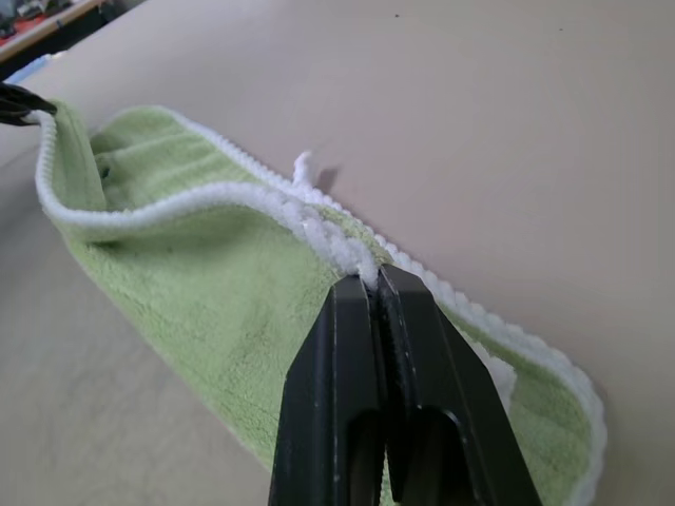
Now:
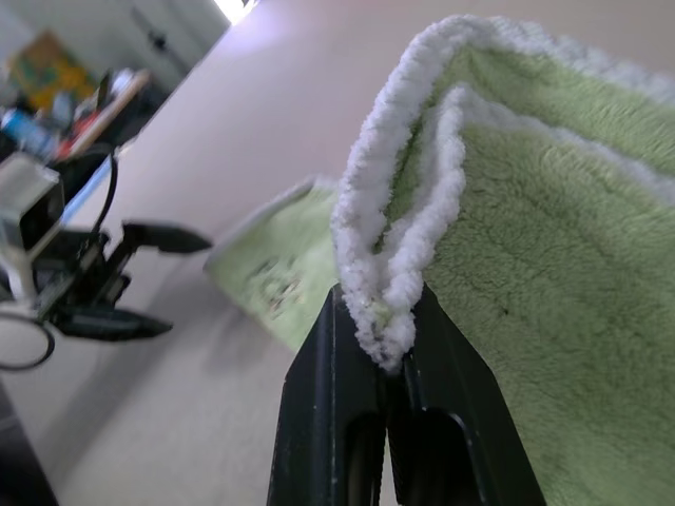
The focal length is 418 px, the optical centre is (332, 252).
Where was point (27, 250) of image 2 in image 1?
out of view
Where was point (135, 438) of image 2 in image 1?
out of view
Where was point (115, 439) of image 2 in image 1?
out of view
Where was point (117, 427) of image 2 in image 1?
out of view
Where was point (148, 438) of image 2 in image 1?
out of view
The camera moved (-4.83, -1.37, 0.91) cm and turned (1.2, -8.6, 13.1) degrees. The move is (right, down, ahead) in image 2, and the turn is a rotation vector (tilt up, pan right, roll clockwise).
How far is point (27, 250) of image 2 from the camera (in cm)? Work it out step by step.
Same point in image 1: out of view, so can't triangulate
Depth by eye ≈ 25.6 cm
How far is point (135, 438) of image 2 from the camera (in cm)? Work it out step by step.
Same point in image 1: out of view, so can't triangulate
Depth by eye ≈ 28.8 cm
